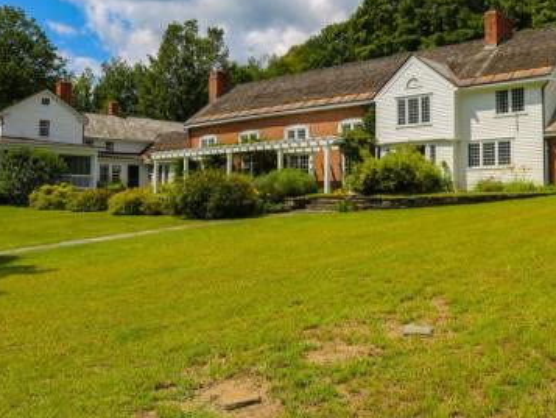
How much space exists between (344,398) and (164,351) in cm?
220

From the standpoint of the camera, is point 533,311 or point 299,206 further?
point 299,206

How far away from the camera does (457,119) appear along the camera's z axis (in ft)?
91.7

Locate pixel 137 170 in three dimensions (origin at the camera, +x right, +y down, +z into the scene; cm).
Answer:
(-1154, -321, 5145)

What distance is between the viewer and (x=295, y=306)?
7.50 metres

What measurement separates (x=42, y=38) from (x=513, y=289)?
6634 centimetres

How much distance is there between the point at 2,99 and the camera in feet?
202

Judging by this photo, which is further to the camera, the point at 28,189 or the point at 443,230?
the point at 28,189

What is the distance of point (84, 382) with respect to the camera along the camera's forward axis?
5.74 m

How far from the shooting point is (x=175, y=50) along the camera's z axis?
209 ft

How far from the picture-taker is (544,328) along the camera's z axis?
5861 millimetres

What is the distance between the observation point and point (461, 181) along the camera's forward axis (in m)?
28.1

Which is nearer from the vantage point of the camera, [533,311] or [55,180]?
[533,311]

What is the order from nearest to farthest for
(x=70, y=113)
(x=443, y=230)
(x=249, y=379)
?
(x=249, y=379), (x=443, y=230), (x=70, y=113)

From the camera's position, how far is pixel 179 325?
285 inches

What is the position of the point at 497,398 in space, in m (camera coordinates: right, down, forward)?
(1.69, 1.45, 4.62)

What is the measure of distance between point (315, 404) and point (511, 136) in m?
24.4

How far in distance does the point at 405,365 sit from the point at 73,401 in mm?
2853

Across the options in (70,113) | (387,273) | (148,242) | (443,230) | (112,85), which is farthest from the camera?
(112,85)

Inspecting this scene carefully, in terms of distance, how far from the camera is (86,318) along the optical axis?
796cm

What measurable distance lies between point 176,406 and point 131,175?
1870 inches

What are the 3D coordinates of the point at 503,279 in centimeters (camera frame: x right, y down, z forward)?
(293, 92, 773)

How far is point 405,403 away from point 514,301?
2699 millimetres
